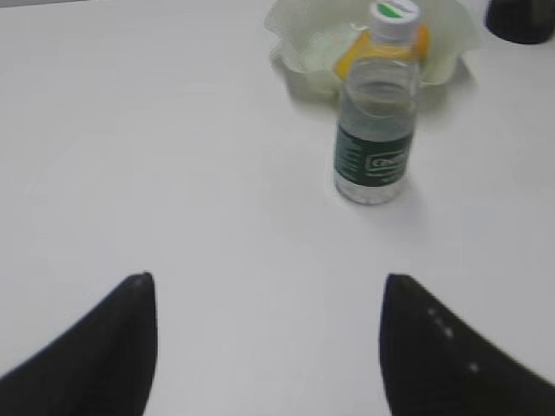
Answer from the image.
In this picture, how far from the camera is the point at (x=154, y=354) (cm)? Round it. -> The camera is 12 cm from the point at (x=154, y=354).
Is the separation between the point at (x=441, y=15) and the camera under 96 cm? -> yes
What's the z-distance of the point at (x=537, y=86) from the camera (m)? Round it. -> Roughly 0.55 m from the viewpoint.
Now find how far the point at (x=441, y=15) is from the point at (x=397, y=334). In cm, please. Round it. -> It's about 54 cm.
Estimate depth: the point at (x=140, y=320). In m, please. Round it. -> Roughly 0.11 m from the viewpoint.
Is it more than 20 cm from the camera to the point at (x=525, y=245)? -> yes
